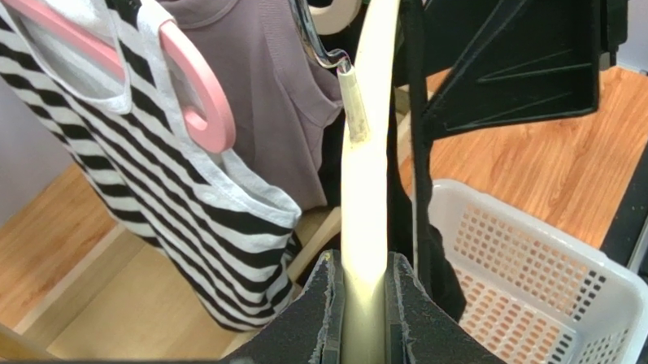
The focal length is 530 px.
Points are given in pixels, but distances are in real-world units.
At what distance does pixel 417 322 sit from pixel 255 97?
361 mm

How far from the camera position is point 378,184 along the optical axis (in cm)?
14.0

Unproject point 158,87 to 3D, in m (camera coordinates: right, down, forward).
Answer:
(-0.086, -0.049, 0.286)

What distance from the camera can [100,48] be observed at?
0.35 m

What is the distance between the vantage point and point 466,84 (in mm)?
233

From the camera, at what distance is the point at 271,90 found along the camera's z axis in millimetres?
421

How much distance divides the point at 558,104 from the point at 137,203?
0.45 metres

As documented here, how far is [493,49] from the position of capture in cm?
22.5

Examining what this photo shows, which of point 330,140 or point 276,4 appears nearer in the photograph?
point 276,4

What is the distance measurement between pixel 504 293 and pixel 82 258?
1.771 ft

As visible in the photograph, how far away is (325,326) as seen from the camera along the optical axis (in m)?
0.09

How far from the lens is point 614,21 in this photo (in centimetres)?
21.6

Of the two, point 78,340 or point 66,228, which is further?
point 66,228

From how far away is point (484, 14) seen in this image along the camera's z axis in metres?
0.28

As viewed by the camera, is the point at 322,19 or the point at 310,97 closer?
the point at 322,19

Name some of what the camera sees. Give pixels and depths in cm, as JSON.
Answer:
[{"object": "cream bar", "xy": [371, 147], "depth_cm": 14.5}]

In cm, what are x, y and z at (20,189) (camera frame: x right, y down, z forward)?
(-42.0, 1.2, 76.9)

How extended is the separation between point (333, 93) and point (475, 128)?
247mm
